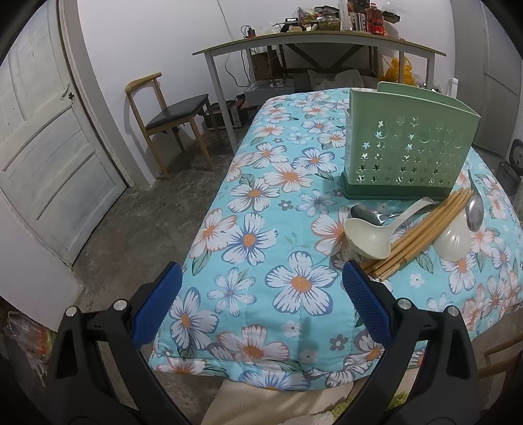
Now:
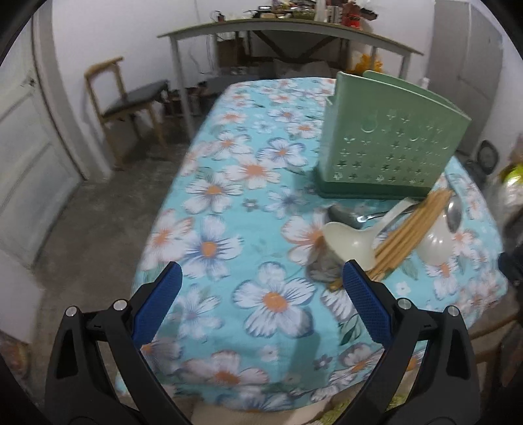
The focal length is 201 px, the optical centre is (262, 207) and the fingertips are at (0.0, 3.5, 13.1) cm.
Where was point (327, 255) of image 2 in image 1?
[348, 248]
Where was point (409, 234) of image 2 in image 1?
[426, 231]
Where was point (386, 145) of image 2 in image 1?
[400, 149]
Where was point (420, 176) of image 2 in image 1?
[438, 177]
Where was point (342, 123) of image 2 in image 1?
[358, 132]
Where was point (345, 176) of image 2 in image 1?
[367, 179]
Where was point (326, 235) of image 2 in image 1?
[346, 230]
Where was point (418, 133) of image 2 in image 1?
[428, 136]
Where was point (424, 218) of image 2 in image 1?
[443, 216]
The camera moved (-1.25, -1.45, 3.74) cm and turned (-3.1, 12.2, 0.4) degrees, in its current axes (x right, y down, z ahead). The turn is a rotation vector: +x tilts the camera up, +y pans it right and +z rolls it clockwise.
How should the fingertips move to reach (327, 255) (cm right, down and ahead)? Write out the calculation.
Match in image 1: (348, 248)
Lens distortion: too large to triangulate
Depth ≈ 18.2 cm
Right of the camera ≈ 6.2 cm
Down from the camera ≈ 4.6 cm
Offset = (right, down, depth) - fingertips = (6.2, 4.6, 18.2) - (0.0, 3.5, 13.1) = (6.2, 1.1, 5.1) cm
Is that point where the fingertips would close? no
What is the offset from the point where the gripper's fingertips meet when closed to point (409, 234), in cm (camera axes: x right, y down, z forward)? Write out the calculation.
Match in image 1: (426, 231)
Lens distortion: too large to triangulate
Depth ≈ 18.2 cm
Right of the camera ≈ 16.6 cm
Down from the camera ≈ 3.0 cm
Offset = (right, down, depth) - fingertips = (16.6, 3.0, 18.2) - (0.0, 3.5, 13.1) = (16.6, -0.5, 5.1) cm
Is that point where the fingertips would close? no
